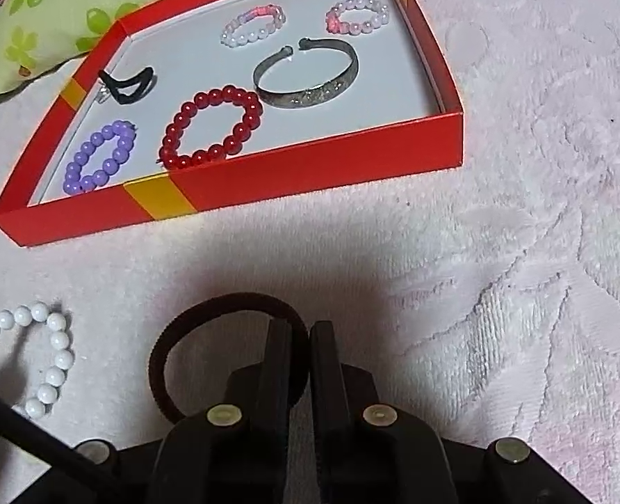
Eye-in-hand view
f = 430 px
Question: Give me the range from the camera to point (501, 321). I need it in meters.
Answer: Roughly 0.136 m from the viewpoint.

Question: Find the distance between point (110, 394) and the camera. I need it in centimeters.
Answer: Maybe 15.9 cm.

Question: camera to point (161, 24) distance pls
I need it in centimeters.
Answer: Estimated at 35.9 cm.

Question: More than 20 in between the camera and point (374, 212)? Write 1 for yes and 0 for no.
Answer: 0

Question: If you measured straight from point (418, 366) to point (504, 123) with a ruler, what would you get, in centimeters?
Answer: ~12.7 cm

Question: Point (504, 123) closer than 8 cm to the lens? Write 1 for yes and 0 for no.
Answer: 0

